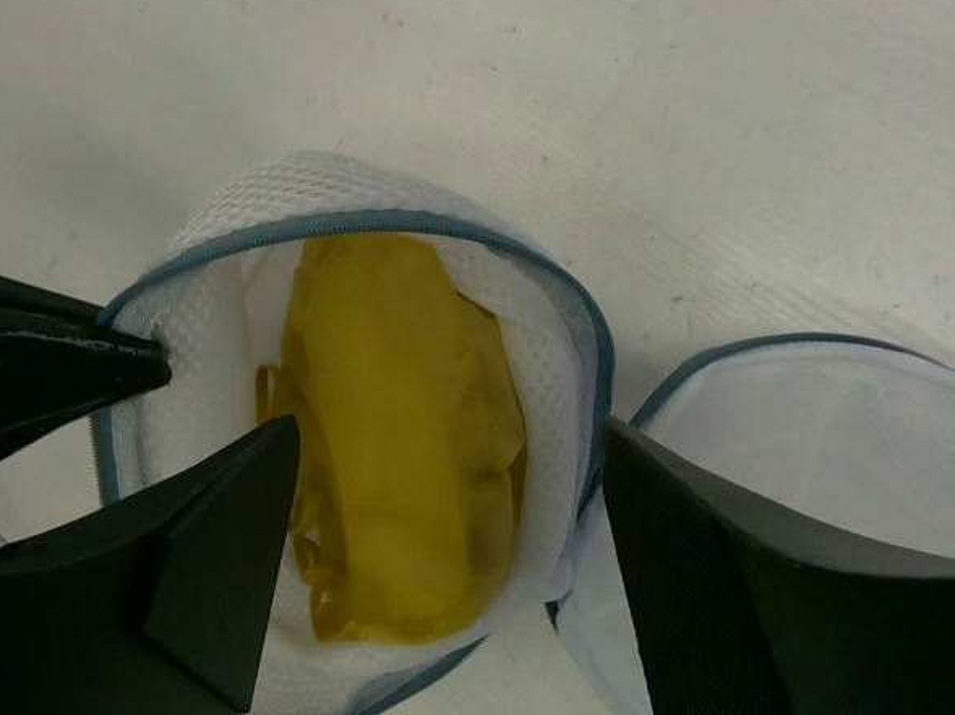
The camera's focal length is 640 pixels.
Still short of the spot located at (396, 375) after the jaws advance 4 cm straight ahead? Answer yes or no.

No

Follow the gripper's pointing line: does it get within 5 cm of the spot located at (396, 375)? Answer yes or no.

Yes

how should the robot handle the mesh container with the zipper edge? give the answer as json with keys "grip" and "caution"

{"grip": "pinch the rim gently", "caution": "don't snag the mesh or pull hard on the zipper"}

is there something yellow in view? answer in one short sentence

yes, there's something yellow in view.

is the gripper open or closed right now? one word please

open

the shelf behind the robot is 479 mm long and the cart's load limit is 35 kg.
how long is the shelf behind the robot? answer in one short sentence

the shelf behind the robot is 479 mm long.

